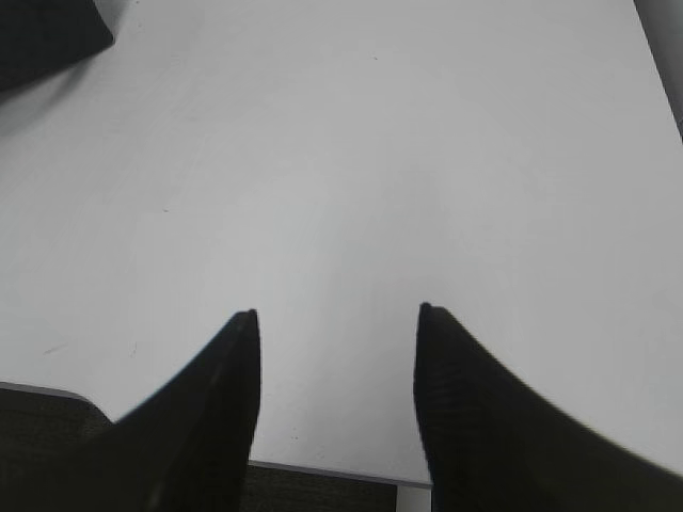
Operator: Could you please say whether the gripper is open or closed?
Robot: The gripper is open, with a clear gap between its fingers.
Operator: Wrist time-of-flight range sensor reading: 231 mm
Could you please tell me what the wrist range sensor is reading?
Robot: The wrist range sensor is reading 231 mm.
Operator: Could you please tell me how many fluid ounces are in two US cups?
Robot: 16 US fluid ounces
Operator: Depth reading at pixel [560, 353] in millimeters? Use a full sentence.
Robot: The camera sees pixel [560, 353] at a depth of 359 mm.
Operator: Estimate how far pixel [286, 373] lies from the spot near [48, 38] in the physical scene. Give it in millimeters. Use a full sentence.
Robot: distance from the spot near [48, 38] to pixel [286, 373] is roughly 346 mm
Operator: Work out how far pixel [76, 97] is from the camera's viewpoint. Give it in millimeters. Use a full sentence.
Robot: Pixel [76, 97] lies at roughly 462 mm from the camera.
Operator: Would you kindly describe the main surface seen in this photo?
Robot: It is a plain, smooth, pale surface that looks like a white or light grey tabletop.
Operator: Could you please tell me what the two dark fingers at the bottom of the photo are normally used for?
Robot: They are normally used for grasping and holding objects.
